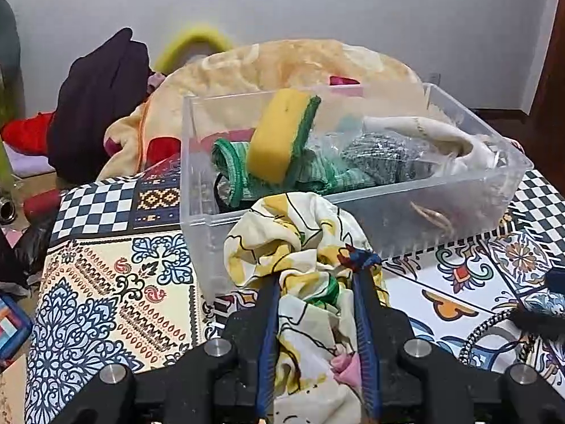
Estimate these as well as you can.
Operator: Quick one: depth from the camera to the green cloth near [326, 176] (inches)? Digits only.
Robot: 9.4
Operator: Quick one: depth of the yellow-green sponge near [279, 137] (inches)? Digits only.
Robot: 7.7
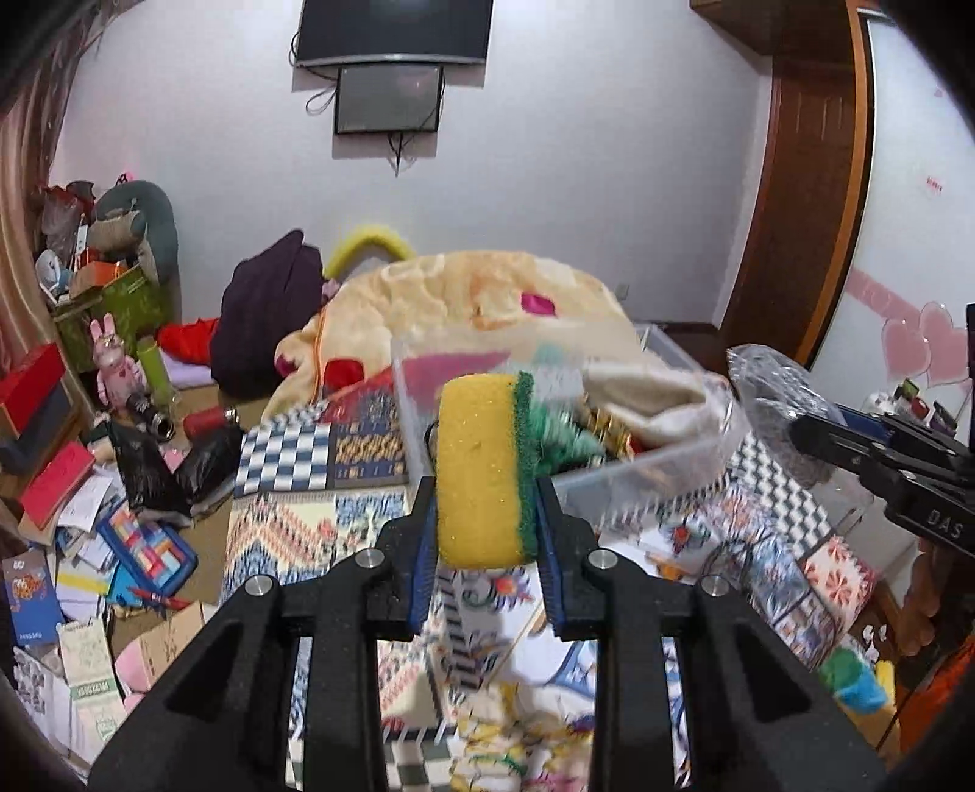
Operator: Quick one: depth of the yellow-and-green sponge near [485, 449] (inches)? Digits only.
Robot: 4.3
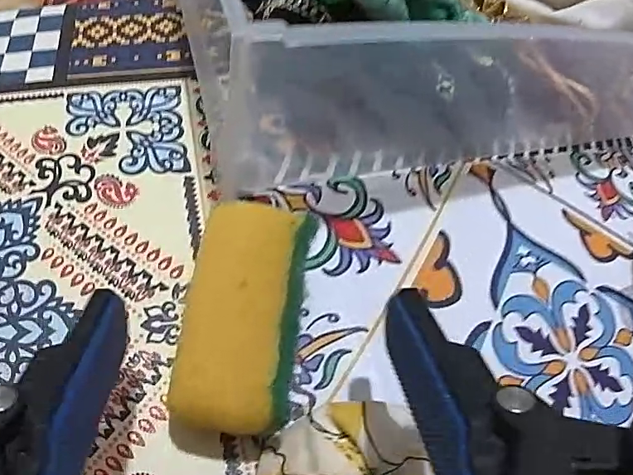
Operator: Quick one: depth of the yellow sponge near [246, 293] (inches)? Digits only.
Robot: 5.0
